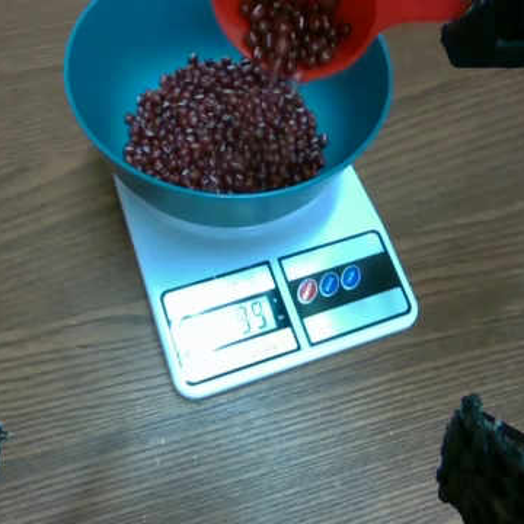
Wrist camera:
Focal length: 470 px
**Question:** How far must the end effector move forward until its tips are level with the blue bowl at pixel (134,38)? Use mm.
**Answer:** 243 millimeters

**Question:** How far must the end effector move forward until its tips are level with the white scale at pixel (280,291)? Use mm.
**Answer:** 172 millimeters

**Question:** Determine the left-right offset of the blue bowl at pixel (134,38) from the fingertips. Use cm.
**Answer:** 5.7 centimeters to the left

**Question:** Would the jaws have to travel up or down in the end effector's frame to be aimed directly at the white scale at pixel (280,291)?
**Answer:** down

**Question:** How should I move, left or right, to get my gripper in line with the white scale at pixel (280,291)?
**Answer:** right

